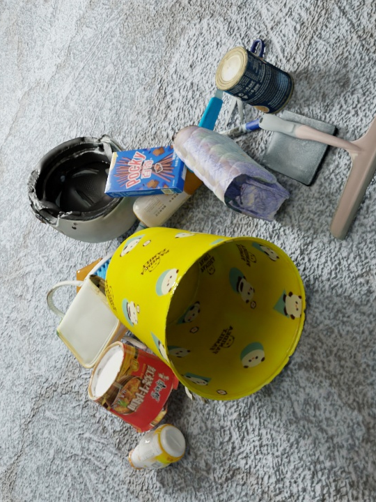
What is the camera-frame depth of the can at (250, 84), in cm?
104.8
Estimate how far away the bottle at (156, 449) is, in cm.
106.7
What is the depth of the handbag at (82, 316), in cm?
125.5
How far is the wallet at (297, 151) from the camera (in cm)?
100.0
